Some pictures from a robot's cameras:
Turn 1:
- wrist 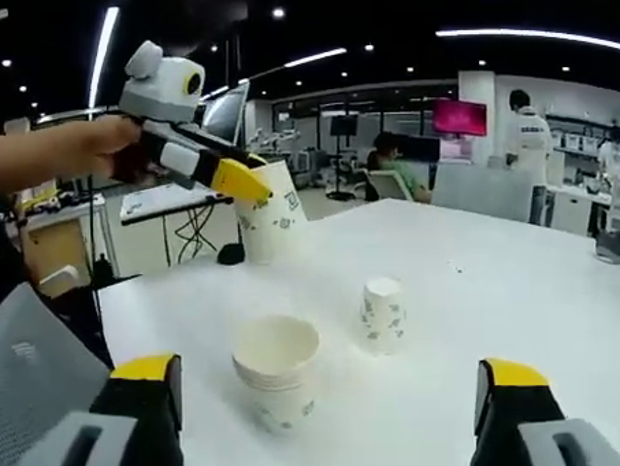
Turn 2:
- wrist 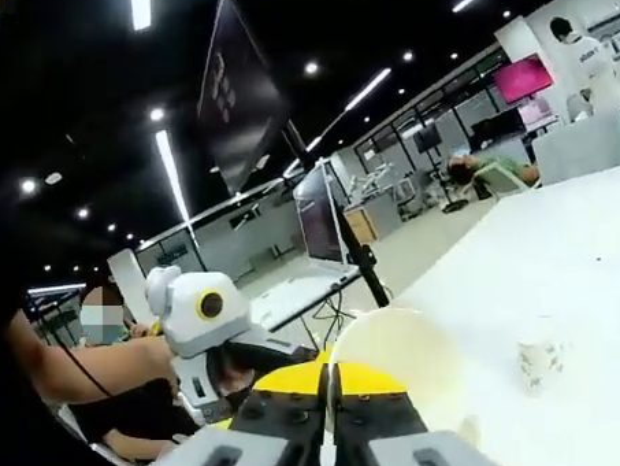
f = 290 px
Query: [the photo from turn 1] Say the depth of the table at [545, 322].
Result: 33.9 centimetres.
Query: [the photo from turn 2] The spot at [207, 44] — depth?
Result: 207.5 centimetres.
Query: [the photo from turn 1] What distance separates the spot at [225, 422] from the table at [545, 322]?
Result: 48.3 centimetres.
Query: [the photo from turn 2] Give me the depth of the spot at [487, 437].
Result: 21.7 centimetres.
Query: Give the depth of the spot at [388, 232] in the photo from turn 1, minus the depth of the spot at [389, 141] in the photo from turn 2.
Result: -449.3 centimetres.
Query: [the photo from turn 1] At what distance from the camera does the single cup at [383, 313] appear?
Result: 33.0 centimetres.
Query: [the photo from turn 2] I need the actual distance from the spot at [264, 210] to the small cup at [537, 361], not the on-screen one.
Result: 537.1 centimetres.
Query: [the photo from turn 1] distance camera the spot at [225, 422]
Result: 24.0 centimetres.
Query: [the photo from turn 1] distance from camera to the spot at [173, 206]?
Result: 55.6 centimetres.
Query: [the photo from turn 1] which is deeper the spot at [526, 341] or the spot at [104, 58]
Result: The spot at [104, 58].
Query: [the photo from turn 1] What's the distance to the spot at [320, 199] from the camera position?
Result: 487.4 centimetres.
